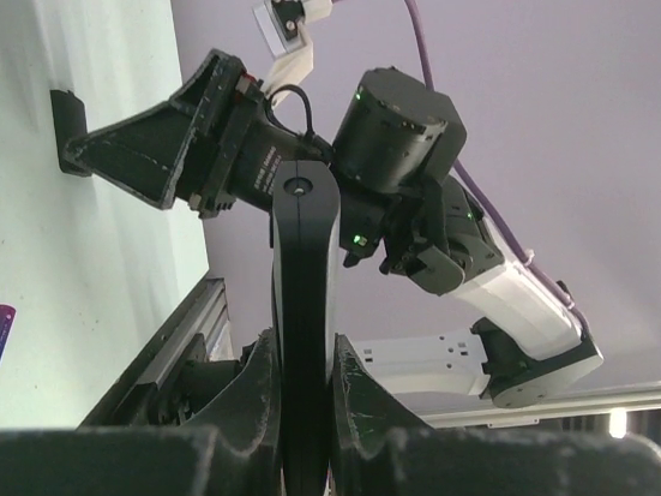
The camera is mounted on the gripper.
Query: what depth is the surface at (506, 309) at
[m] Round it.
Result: 0.41 metres from the camera.
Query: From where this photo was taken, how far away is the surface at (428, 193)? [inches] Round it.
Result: Around 12 inches.
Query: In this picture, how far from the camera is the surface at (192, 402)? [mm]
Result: 506 millimetres.
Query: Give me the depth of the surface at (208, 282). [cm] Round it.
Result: I'd estimate 80 centimetres.
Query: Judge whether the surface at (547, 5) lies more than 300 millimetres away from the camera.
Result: yes
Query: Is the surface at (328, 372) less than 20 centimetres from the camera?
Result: yes
